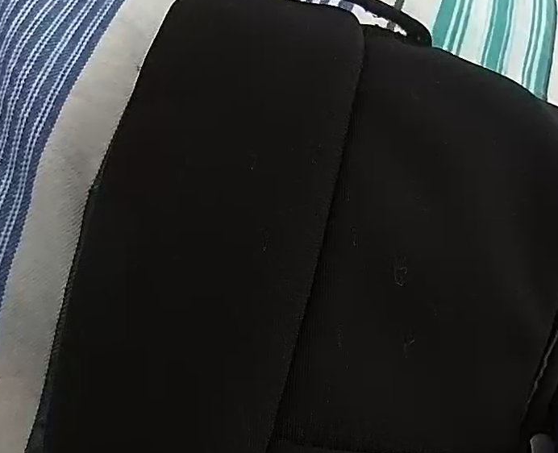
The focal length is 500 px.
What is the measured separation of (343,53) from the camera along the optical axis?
85 mm

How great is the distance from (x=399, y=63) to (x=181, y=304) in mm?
59

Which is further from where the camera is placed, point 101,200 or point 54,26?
point 54,26

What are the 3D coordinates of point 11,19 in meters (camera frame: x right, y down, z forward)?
(-0.068, -0.051, 0.104)

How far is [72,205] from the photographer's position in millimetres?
102

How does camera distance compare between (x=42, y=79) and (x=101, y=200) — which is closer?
(x=101, y=200)

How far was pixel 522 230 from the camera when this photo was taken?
0.090 metres

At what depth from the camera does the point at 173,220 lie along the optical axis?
2.92 inches

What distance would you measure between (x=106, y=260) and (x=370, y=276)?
0.043 m

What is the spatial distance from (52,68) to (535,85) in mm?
144

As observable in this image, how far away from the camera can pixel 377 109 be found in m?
0.086

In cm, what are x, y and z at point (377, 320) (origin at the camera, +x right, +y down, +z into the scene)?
(1.6, 1.6, 8.2)

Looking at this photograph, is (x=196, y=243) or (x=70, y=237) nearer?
(x=196, y=243)

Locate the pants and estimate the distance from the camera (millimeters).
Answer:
(350, 325), 80 millimeters

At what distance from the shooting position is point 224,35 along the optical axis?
8.4cm

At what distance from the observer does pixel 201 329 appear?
72 mm

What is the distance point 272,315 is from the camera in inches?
2.94

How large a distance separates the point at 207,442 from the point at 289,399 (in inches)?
0.59
